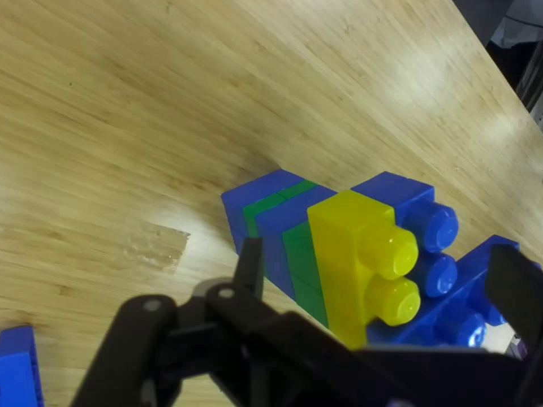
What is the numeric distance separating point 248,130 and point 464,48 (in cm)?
29.1

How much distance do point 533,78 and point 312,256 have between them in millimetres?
1213

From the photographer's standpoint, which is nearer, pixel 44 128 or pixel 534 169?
pixel 44 128

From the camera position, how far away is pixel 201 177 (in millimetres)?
334

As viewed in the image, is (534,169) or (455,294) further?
(534,169)

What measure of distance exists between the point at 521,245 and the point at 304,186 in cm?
55.3

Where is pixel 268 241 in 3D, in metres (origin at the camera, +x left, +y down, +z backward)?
(0.002, 0.028, -0.299)

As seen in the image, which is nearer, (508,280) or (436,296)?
(508,280)

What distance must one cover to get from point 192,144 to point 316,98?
0.402 feet

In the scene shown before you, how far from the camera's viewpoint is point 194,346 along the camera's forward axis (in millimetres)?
113

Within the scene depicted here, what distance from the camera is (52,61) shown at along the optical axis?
0.853 feet

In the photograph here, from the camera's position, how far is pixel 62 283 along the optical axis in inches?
11.80

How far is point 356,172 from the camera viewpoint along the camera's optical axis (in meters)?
0.43

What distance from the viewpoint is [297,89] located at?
0.36 metres

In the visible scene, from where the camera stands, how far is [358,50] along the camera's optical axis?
0.38 m

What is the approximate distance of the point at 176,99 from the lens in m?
0.31

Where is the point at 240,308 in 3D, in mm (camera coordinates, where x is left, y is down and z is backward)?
(8, 27, -109)

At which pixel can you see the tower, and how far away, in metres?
[304, 254], 0.259 metres
